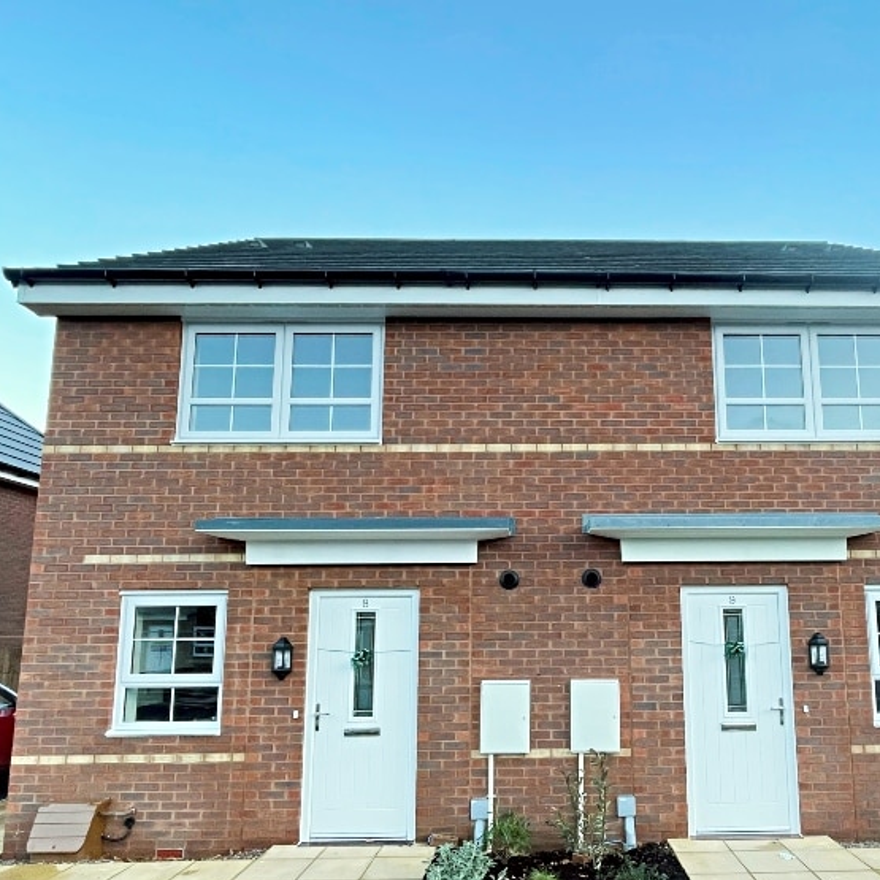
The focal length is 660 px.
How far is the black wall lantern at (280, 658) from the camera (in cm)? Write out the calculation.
Opposite edges: (283, 636), (280, 680)
Actual size ≈ 39.5 cm
Size in the image = √((283 - 280)² + (680 - 636)²) = 44 px
Depth = focal length × actual size / size in the image = 660 × 39.5 / 44 = 592.5 cm
